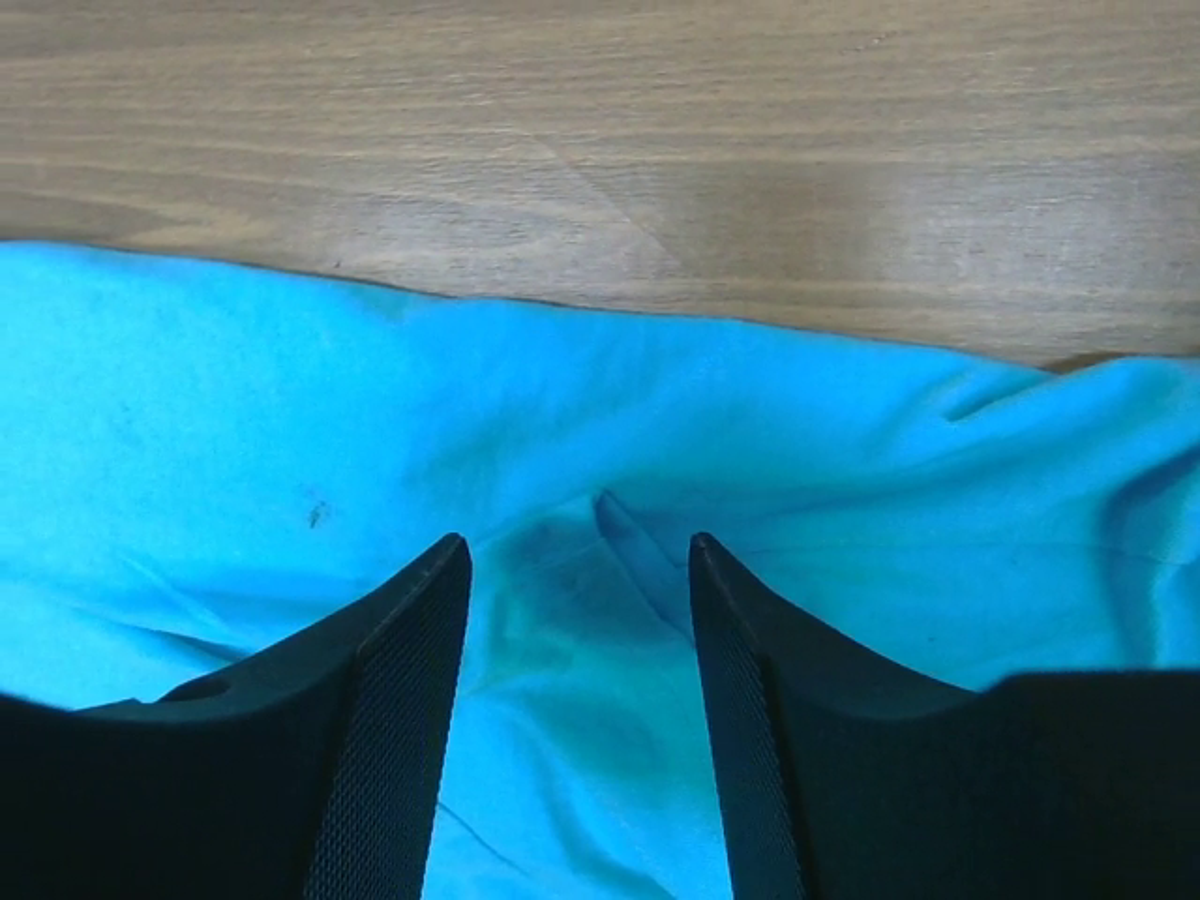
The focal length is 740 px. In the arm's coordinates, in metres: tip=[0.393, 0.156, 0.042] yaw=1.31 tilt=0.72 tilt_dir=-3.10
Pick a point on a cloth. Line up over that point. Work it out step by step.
Cloth: at (235, 445)
Where the gripper would land: (600, 525)
Offset right in the picture ≈ -0.099 m
Offset up in the picture ≈ 0.015 m
Picture right, in the arm's axes = (cos(yaw), sin(yaw)) = (cos(1.31), sin(1.31)) = (0.258, 0.966)
Picture up, in the arm's axes = (-sin(yaw), cos(yaw)) = (-0.966, 0.258)
Move = offset right × picture right + offset up × picture up = -0.099 × (0.258, 0.966) + 0.015 × (-0.966, 0.258) = (-0.040, -0.092) m
Goal = tip + move = (0.393, 0.156) + (-0.040, -0.092) = (0.353, 0.064) m
Length of the move = √((-0.040)² + (-0.092)²) = 0.100 m
Already lined up (within 0.02 m)? 0.100 ≥ 0.02, so no
